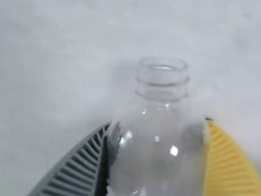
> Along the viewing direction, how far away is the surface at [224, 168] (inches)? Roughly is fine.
About 4 in
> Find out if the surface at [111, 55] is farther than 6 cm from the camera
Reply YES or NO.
YES
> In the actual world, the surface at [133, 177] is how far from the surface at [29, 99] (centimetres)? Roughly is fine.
About 7 cm
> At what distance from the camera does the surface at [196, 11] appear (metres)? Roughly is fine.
About 0.10 m
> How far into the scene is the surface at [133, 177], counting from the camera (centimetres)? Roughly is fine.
About 11 cm
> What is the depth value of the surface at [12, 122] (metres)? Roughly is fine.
About 0.14 m
